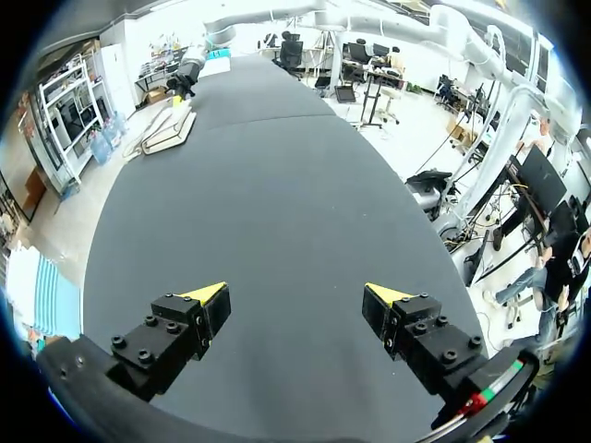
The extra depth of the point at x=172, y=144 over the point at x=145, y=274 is 201 millimetres.
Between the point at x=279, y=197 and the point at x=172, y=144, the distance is 369 millimetres.
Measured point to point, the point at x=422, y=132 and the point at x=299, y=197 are 3138 millimetres apart.
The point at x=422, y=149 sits 2028 millimetres from the camera.
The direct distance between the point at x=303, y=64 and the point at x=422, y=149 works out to 3875 millimetres.
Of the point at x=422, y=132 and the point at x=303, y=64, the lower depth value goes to the point at x=422, y=132.
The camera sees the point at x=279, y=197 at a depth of 329 millimetres.
